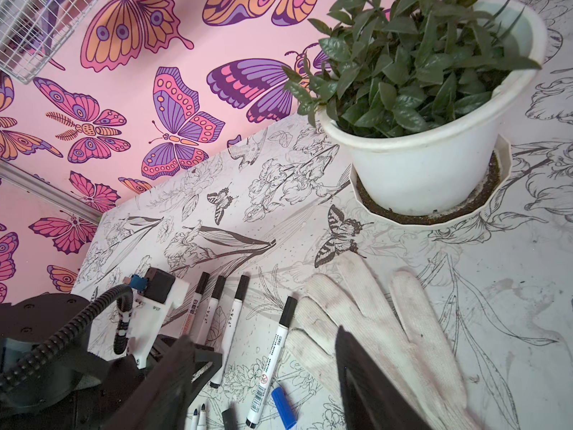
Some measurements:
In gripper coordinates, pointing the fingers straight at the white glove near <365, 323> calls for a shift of 4.2 inches right and 5.1 inches down.
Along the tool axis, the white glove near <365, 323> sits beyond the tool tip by 4.7 inches.
